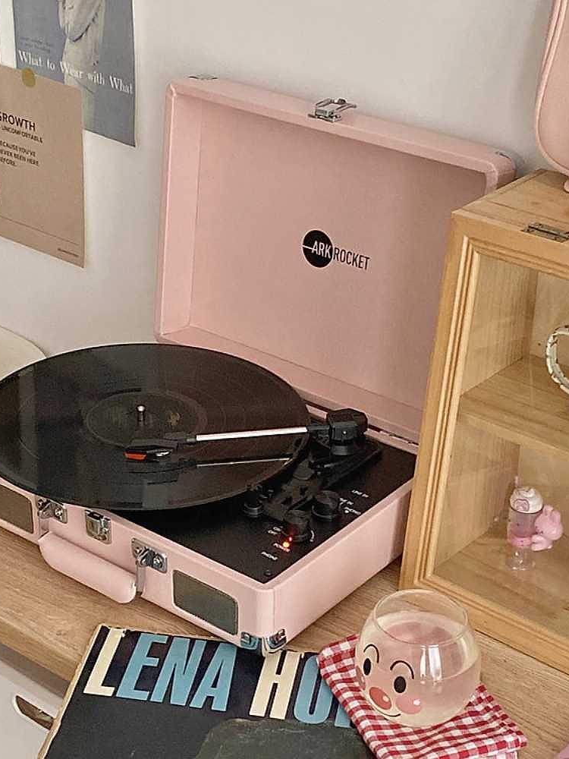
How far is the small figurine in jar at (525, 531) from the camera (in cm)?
121.1
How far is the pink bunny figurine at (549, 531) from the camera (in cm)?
120.6
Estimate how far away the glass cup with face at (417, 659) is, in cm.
104.3
